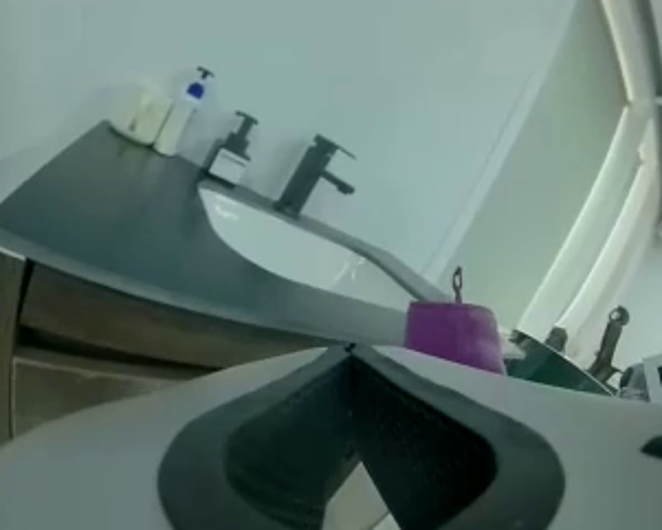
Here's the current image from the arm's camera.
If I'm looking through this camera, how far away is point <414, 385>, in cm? 9.0 centimetres
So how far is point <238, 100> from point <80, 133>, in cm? 31.5 centimetres
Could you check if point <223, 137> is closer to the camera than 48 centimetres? No
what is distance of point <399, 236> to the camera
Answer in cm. 99.9 centimetres
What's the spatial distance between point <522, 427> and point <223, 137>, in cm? 68.1 centimetres
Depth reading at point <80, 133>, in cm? 50.0 centimetres
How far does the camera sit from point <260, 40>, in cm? 55.2 centimetres
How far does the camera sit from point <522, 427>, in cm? 6.8 centimetres
